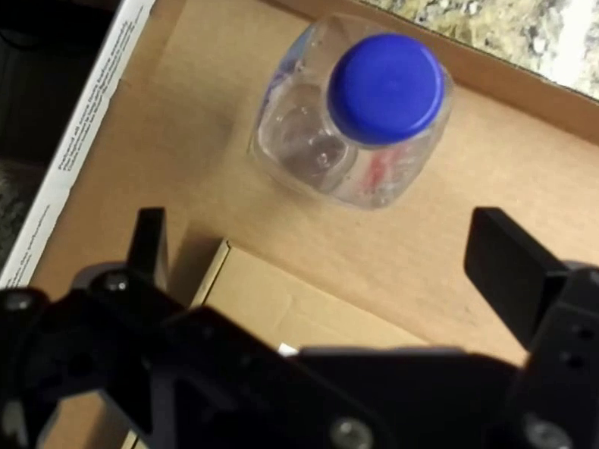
For a two-finger grasp, how wide is the blue cap?
A) 2.2 inches
B) 1.2 inches
B
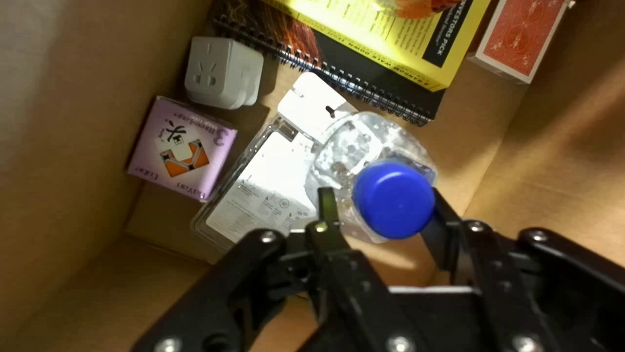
For a two-finger grasp, how wide is the white adapter?
A) 1.0 inches
B) 4.8 inches
C) 0.5 inches
D) 2.2 inches
D
